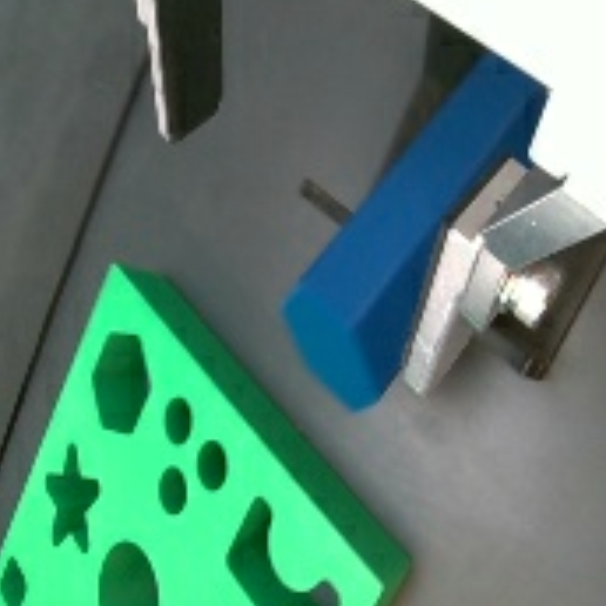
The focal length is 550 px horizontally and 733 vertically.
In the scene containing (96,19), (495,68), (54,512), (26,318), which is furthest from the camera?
(26,318)

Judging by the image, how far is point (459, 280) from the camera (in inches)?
4.48

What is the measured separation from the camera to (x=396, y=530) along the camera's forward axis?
0.311 m

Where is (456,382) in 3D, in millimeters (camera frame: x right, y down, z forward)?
(82, 32, 304)

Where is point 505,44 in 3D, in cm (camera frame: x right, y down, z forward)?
(2.6, -2.5, 7.5)

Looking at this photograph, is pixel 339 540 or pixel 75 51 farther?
pixel 75 51

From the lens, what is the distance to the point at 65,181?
0.429 meters

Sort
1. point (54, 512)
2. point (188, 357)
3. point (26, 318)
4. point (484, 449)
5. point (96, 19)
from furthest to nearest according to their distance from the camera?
point (26, 318) → point (96, 19) → point (54, 512) → point (188, 357) → point (484, 449)

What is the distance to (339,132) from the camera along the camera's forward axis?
0.349 metres

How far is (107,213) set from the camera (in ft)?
1.434

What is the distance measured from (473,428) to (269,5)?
0.810 ft

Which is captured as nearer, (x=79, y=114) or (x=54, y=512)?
(x=54, y=512)

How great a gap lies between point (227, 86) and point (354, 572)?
0.853 feet

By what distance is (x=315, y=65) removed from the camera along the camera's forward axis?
0.361 m

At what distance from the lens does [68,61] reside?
40.8 cm

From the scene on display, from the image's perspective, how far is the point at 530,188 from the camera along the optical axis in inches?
4.08

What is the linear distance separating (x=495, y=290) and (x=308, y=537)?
197 mm

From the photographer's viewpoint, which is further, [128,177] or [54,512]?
[128,177]

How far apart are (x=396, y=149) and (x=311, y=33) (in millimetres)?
91

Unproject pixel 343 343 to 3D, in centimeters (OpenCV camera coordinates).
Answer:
(1.4, 1.1, 20.2)

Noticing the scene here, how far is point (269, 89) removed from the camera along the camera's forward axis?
37.6 cm

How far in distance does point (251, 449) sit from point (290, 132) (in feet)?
0.522

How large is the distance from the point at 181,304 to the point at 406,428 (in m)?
0.167
